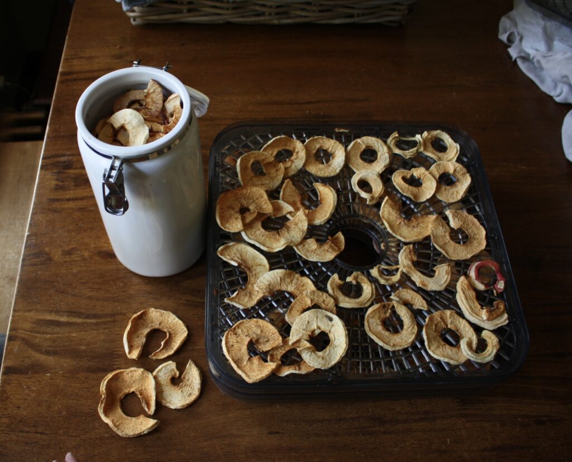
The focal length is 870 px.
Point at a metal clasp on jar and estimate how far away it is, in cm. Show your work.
Location: (114, 188)
Edge pixels: (113, 156), (115, 215)
Size in pixels = sqrt((115 - 113)^2 + (215 - 156)^2) = 59 px
Actual size: about 5.4 cm
Depth = focal length * actual size / size in pixels = 870 * 5.4 / 59 = 79.6 cm
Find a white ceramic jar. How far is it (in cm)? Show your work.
Location: (146, 179)
Edge pixels: (118, 71), (171, 274)
Size in pixels = sqrt((171 - 118)^2 + (274 - 71)^2) = 210 px
Actual size: about 20.7 cm
Depth = focal length * actual size / size in pixels = 870 * 20.7 / 210 = 85.8 cm
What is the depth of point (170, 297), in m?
0.971
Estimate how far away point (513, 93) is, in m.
1.195
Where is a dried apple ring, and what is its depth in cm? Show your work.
Location: (121, 390)
Edge pixels: (126, 368), (128, 437)
Size in pixels = sqrt((128 - 126)^2 + (437 - 368)^2) = 69 px
Actual size: about 7.1 cm
Depth = focal length * actual size / size in pixels = 870 * 7.1 / 69 = 89.5 cm
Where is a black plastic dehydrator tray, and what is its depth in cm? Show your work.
Location: (356, 258)
Edge pixels: (210, 210), (528, 342)
Size in pixels = sqrt((528 - 210)^2 + (342 - 210)^2) = 344 px
Actual size: about 37.1 cm
Depth = focal length * actual size / size in pixels = 870 * 37.1 / 344 = 93.8 cm
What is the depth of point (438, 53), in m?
1.221
